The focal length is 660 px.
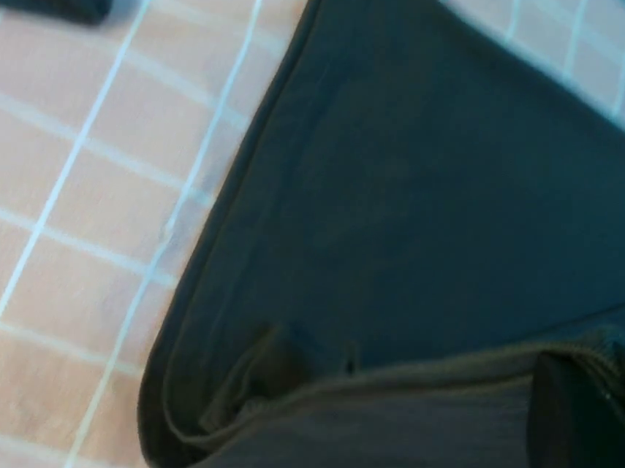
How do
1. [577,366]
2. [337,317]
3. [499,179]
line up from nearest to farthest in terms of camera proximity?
1. [577,366]
2. [337,317]
3. [499,179]

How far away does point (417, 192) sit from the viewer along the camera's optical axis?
1.115 ft

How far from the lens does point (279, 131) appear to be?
31.2cm

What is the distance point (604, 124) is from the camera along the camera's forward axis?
40.7 centimetres

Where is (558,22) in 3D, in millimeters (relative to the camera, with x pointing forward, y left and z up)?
(399, -150, 130)

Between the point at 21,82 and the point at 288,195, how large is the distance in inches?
4.67

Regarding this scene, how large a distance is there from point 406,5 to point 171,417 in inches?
9.31

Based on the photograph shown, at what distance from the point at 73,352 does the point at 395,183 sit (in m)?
0.168

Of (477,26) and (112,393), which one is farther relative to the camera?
(477,26)

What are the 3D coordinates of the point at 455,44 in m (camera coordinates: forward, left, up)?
(0.361, -0.079, 0.104)

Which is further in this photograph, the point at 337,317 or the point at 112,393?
the point at 337,317

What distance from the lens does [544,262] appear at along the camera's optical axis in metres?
0.378

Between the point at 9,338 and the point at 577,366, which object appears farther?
the point at 9,338

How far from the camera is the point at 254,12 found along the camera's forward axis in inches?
12.31

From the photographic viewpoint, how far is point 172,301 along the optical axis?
28.9 cm

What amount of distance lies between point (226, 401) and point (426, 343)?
0.110m

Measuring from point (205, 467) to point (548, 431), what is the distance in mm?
201

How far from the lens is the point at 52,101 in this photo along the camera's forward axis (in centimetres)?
27.5

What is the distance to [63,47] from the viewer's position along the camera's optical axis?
10.93 inches

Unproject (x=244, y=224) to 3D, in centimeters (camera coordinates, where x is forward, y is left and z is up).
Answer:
(30.0, 3.1, 0.4)

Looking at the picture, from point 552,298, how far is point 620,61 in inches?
6.52

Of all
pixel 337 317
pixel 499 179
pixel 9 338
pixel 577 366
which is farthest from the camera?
pixel 499 179

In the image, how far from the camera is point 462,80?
0.361 meters
